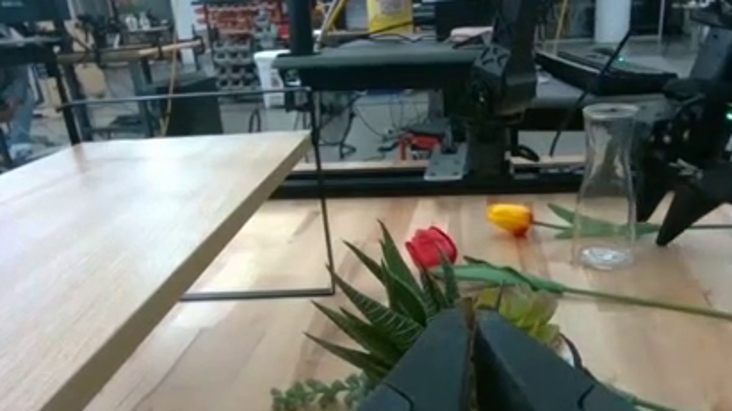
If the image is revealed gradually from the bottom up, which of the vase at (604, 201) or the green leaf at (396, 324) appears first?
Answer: The green leaf
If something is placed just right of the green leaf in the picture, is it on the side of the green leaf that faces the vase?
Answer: Yes
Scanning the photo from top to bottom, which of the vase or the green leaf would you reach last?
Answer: The green leaf
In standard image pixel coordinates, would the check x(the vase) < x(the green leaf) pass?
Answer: No
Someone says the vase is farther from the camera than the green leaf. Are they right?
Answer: Yes
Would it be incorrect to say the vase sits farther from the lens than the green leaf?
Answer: No
